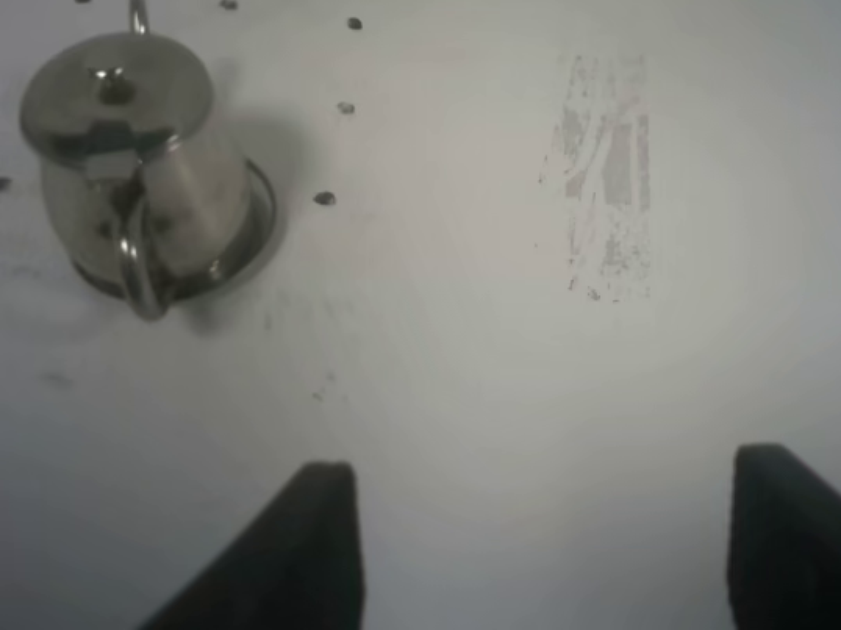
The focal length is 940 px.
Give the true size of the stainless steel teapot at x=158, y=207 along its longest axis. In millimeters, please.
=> 113
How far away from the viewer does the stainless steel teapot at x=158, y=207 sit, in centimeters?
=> 37.6
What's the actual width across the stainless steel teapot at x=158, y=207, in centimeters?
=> 7.6
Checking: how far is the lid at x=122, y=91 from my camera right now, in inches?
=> 14.6
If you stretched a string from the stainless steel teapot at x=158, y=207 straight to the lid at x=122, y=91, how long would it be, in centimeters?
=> 4.6
